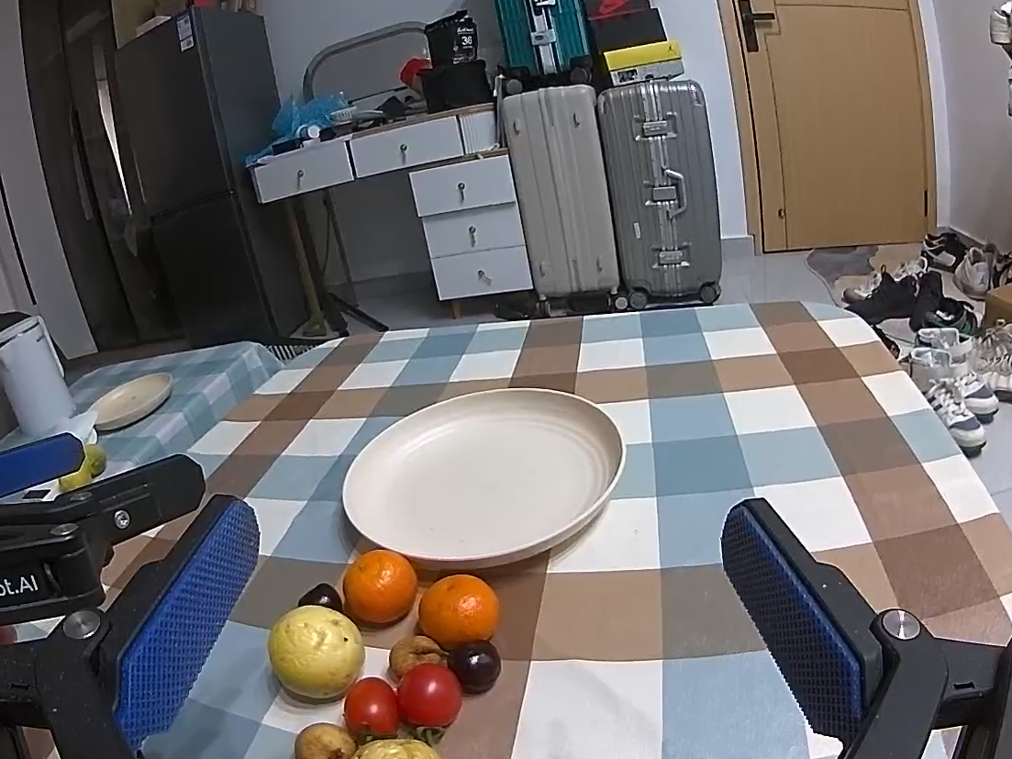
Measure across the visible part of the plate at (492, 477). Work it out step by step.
Actual size ≈ 19.6 cm
Edges: (344, 507), (624, 451)
Apparent size = sqrt((624 - 344)^2 + (507 - 451)^2) = 286 px
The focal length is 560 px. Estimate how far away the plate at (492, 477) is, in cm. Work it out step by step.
Depth = focal length * actual size / apparent size = 560 * 19.6 / 286 = 38.4 cm
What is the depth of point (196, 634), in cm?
7.9
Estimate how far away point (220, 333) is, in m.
2.274
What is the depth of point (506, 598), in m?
0.296
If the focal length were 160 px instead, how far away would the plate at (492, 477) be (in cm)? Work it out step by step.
Depth = focal length * actual size / apparent size = 160 * 19.6 / 286 = 11.0 cm
